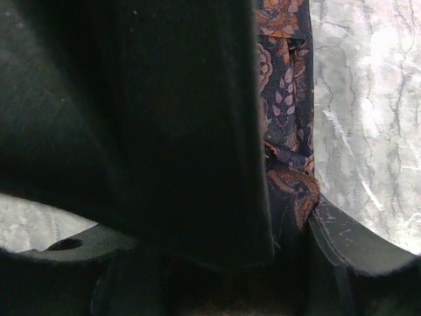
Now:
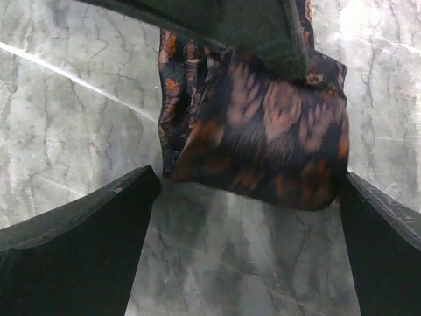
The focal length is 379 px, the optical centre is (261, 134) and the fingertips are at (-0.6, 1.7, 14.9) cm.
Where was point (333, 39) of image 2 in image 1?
[364, 64]
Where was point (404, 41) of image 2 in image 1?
out of view
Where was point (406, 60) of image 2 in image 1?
out of view
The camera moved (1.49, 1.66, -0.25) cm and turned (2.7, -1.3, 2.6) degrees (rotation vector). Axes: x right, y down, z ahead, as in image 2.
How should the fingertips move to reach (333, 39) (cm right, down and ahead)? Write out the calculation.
In image 1: (364, 64)
Lens distortion: small
Corrected for the turn = (364, 64) rotated by (-2.7, 1.3, -2.6) degrees = (370, 77)
Disparity in y = 77 - 39 = 38 px
Pixels from centre = 77 - 134 = -57 px
Depth = (focal length * move down - pixels from centre * move ahead) / disparity = (379 * 1.66 - (-57) * (-0.25)) / 38 = (629.14 - 14.25) / 38 = 614.89 / 38 = 16.2 cm
Right of the camera = (x - centre x) * depth / focal length = (333 - 261) * 16.2 / 379 = 3.1 cm
Down from the camera = (y - centre y) * depth / focal length = (39 - 134) * 16.2 / 379 = -4.1 cm
From the fingertips = (right, down, depth) - fingertips = (3.1, -4.1, 16.2) - (-0.6, 1.7, 14.9) = (3.7, -5.8, 1.3) cm
Would the fingertips close on that exact spot? no
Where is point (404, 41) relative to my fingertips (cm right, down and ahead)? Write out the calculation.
In image 1: out of view, so can't triangulate
Depth by eye ≈ 16.6 cm
Right of the camera = (x - centre x) * depth / focal length = (404 - 261) * 16.6 / 379 = 6.3 cm
Down from the camera = (y - centre y) * depth / focal length = (41 - 134) * 16.6 / 379 = -4.1 cm
From the fingertips = (right, down, depth) - fingertips = (6.3, -4.1, 16.6) - (-0.6, 1.7, 14.9) = (6.9, -5.8, 1.7) cm
Would the fingertips close on that exact spot? no
